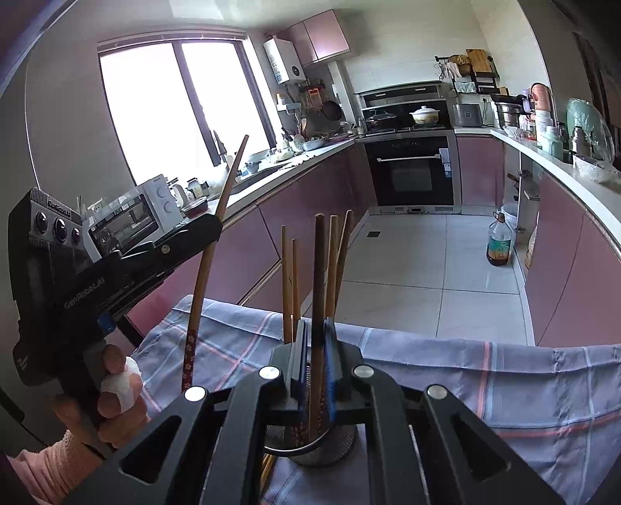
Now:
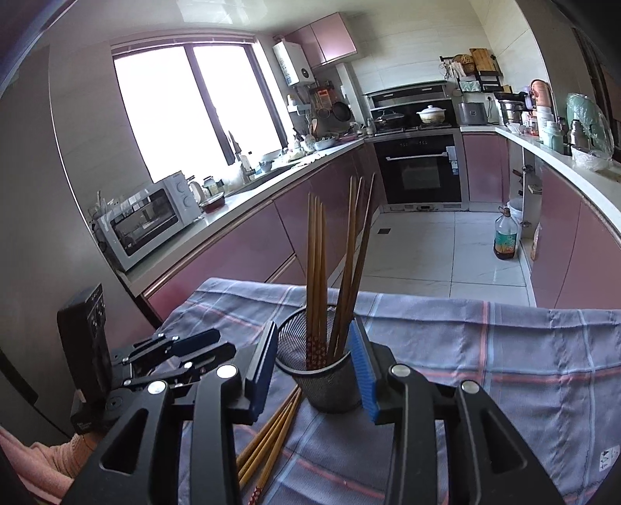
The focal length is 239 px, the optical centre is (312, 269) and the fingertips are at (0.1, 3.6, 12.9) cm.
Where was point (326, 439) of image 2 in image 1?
[304, 495]
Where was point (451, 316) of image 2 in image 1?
[448, 362]
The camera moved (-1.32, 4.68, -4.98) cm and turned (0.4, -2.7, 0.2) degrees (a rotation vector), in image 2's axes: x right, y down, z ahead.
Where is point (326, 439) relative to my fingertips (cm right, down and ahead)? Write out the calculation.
Same point in image 1: (304, 495)
Lens distortion: too large to triangulate
Estimated depth ≈ 20.9 cm
Right of the camera ≈ 1.5 cm
Down from the camera ≈ 18.4 cm
Offset = (right, down, depth) - fingertips = (1.5, 18.4, 20.9) - (0.1, 3.6, 12.9) = (1.4, 14.8, 8.0) cm
Would closing now pinch that exact spot? no
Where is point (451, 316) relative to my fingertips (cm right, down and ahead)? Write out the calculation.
Same point in image 1: (448, 362)
Lens distortion: too large to triangulate
Estimated depth ≈ 27.4 cm
Right of the camera ≈ 18.5 cm
Down from the camera ≈ 6.3 cm
Offset = (right, down, depth) - fingertips = (18.5, 6.3, 27.4) - (0.1, 3.6, 12.9) = (18.4, 2.7, 14.5) cm
Would closing now pinch that exact spot? no
